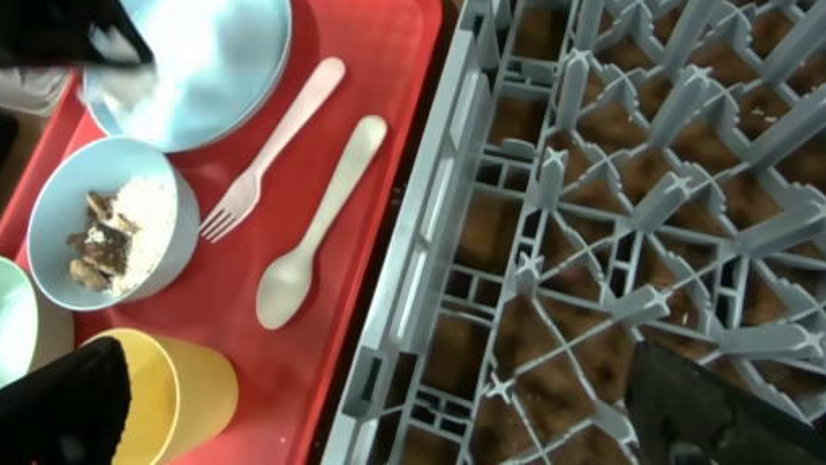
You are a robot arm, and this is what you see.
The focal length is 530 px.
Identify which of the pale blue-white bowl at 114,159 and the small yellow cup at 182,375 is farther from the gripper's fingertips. pale blue-white bowl
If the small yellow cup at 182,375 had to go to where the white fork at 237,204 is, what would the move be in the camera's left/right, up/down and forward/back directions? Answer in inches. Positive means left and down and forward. 0, -3, 4
